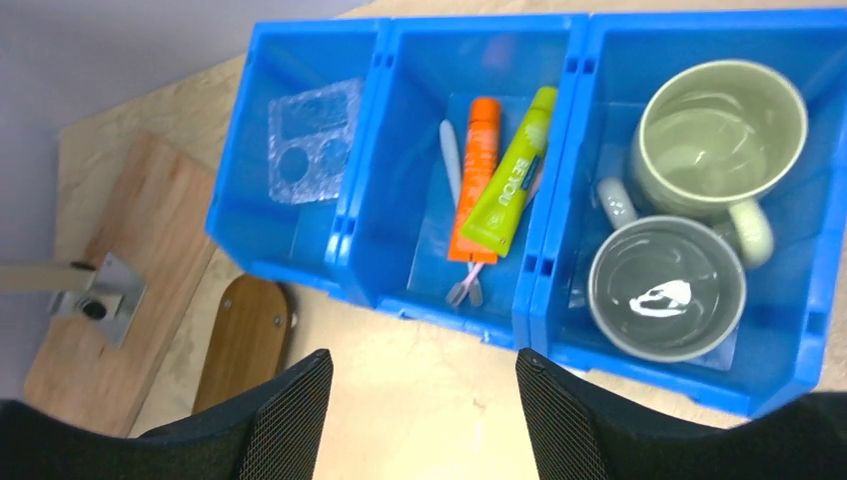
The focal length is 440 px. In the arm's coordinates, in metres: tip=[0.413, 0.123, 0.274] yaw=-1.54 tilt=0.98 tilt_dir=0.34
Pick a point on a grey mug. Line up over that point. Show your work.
Grey mug: at (665, 286)
Where the gripper would land: (544, 333)
Offset right in the image ≈ 0.097 m
Offset up in the image ≈ 0.036 m
Image right, in the arm's axes = (cos(yaw), sin(yaw)) = (cos(-1.54), sin(-1.54)) = (0.031, -1.000)
Image up, in the arm's axes = (-sin(yaw), cos(yaw)) = (1.000, 0.031)
Move = offset right * image right + offset up * image up = 0.097 * (0.031, -1.000) + 0.036 * (1.000, 0.031) = (0.039, -0.096) m
Goal = tip + move = (0.413, 0.123) + (0.039, -0.096) = (0.452, 0.027) m
Length of the move = sqrt(0.039^2 + (-0.096)^2) = 0.104 m
Lined up to begin with (within 0.02 m)? 0.104 >= 0.02, so no
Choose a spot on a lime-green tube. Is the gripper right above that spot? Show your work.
Lime-green tube: at (510, 181)
Where the gripper would land: (544, 333)
Offset right in the image ≈ -0.015 m
Offset up in the image ≈ 0.128 m
Image right, in the arm's axes = (cos(yaw), sin(yaw)) = (cos(-1.54), sin(-1.54)) = (0.031, -1.000)
Image up, in the arm's axes = (-sin(yaw), cos(yaw)) = (1.000, 0.031)
Move = offset right * image right + offset up * image up = -0.015 * (0.031, -1.000) + 0.128 * (1.000, 0.031) = (0.128, 0.019) m
Goal = tip + move = (0.413, 0.123) + (0.128, 0.019) = (0.541, 0.142) m
Length of the move = sqrt(0.128^2 + 0.019^2) = 0.129 m
Lined up (within 0.02 m)? 0.129 >= 0.02, so no
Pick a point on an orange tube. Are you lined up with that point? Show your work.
Orange tube: at (476, 170)
Where the gripper would land: (544, 333)
Offset right in the image ≈ -0.047 m
Offset up in the image ≈ 0.144 m
Image right, in the arm's axes = (cos(yaw), sin(yaw)) = (cos(-1.54), sin(-1.54)) = (0.031, -1.000)
Image up, in the arm's axes = (-sin(yaw), cos(yaw)) = (1.000, 0.031)
Move = offset right * image right + offset up * image up = -0.047 * (0.031, -1.000) + 0.144 * (1.000, 0.031) = (0.143, 0.051) m
Goal = tip + move = (0.413, 0.123) + (0.143, 0.051) = (0.556, 0.174) m
Length of the move = sqrt(0.143^2 + 0.051^2) = 0.152 m
Lined up (within 0.02 m)? 0.152 >= 0.02, so no
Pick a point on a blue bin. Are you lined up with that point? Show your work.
Blue bin: at (565, 173)
Where the gripper would land: (544, 333)
Offset right in the image ≈ 0.036 m
Offset up in the image ≈ 0.104 m
Image right, in the arm's axes = (cos(yaw), sin(yaw)) = (cos(-1.54), sin(-1.54)) = (0.031, -1.000)
Image up, in the arm's axes = (-sin(yaw), cos(yaw)) = (1.000, 0.031)
Move = offset right * image right + offset up * image up = 0.036 * (0.031, -1.000) + 0.104 * (1.000, 0.031) = (0.105, -0.033) m
Goal = tip + move = (0.413, 0.123) + (0.105, -0.033) = (0.518, 0.090) m
Length of the move = sqrt(0.105^2 + (-0.033)^2) = 0.110 m
Lined up (within 0.02 m)? 0.110 >= 0.02, so no
